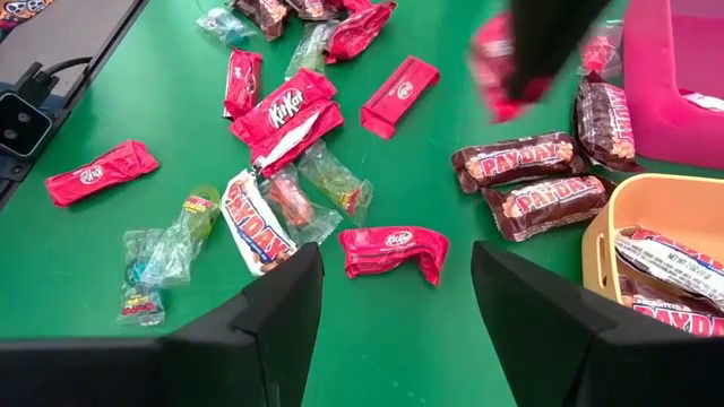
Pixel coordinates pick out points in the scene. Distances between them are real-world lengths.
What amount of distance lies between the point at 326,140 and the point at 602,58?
0.824 feet

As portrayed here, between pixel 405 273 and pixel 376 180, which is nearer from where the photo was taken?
pixel 405 273

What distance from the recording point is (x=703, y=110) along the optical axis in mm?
226

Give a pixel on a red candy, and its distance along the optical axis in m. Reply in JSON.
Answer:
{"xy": [394, 249], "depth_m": 0.255}

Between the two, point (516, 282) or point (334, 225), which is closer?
point (516, 282)

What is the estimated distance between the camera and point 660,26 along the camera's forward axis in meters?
0.266

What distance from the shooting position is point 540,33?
0.140 meters

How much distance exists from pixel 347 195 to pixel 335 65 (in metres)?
0.151

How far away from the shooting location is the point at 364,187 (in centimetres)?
27.8

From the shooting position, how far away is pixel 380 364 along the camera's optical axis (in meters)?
0.242

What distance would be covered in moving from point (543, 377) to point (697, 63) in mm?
391

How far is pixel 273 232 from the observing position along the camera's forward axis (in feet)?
0.857

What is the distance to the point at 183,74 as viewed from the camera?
1.213 feet

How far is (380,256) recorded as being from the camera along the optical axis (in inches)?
10.06

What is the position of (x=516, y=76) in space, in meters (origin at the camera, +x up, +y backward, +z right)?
(0.054, -0.157, 0.068)

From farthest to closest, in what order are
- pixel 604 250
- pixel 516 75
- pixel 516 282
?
pixel 604 250 > pixel 516 75 > pixel 516 282

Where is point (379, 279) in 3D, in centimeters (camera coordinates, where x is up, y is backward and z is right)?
(-5.6, -26.5, 1.4)

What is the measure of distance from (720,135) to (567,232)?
0.365 feet
